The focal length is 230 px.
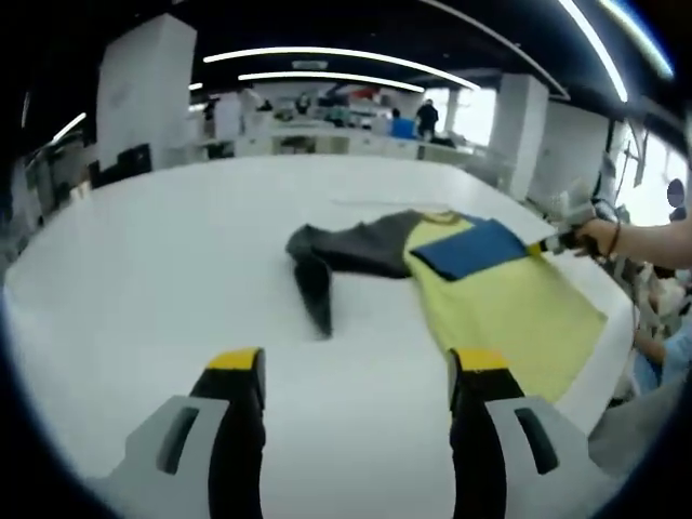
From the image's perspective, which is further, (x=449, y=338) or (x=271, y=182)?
(x=271, y=182)

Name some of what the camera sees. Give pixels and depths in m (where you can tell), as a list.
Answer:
- counter [151, 270]
- yellow shirt [492, 292]: 0.290 m
- gray sleeve [324, 260]

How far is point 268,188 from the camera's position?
1.829 feet

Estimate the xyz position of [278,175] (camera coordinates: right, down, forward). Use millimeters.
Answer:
(-236, -249, 658)

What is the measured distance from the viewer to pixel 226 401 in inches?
2.39

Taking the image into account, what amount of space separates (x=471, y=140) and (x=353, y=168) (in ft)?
16.294

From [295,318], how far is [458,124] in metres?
6.010

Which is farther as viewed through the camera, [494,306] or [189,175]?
[189,175]

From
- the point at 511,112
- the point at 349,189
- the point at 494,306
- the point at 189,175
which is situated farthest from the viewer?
the point at 511,112

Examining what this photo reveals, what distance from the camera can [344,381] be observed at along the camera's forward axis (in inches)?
7.05

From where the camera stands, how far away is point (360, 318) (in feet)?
0.795

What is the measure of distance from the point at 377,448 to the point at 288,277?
22.0 cm

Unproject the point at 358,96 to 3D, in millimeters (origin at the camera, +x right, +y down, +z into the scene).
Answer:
(93, -4071, 4892)

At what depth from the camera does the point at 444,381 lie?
0.592 feet

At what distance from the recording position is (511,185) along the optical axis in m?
3.306

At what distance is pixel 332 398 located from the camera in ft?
0.536

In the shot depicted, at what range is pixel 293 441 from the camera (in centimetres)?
12.7

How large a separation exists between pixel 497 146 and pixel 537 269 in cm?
450.3
